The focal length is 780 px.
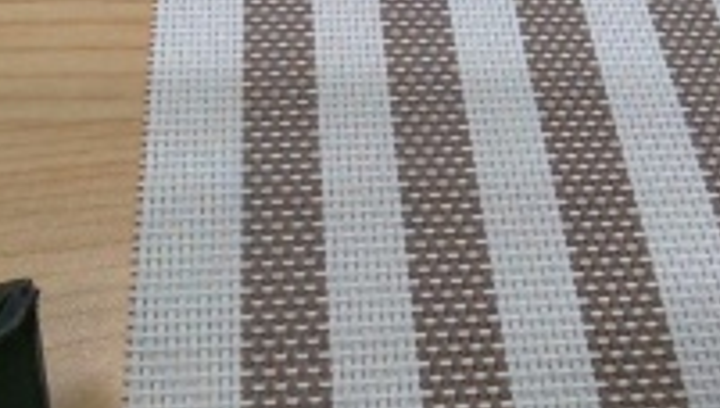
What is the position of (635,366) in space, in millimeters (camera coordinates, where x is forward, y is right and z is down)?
(100, 36, 21)

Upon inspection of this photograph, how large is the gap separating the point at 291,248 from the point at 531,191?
36mm

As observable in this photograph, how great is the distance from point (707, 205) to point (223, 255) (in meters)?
0.070

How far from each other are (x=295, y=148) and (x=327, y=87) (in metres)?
0.013

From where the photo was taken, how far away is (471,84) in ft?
0.410

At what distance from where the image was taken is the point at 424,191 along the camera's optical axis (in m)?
0.114

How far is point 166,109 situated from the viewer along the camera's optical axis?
0.397 ft

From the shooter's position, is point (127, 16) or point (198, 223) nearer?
point (198, 223)

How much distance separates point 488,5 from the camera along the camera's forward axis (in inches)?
5.27

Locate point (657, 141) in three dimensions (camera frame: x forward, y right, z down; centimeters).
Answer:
(12.0, 4.5, -0.9)

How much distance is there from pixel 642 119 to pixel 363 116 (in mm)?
43

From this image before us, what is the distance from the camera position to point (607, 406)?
0.320ft

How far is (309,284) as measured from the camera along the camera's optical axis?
10.6 centimetres

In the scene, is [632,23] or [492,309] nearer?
[492,309]

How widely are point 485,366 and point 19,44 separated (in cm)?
9.0

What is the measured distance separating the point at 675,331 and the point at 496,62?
2.00 inches

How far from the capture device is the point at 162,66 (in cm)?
12.6

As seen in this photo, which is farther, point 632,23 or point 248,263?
point 632,23

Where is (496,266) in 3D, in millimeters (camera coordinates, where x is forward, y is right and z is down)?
(108, 19, 9)

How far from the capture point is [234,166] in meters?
0.116

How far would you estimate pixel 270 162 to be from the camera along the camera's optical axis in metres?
0.116
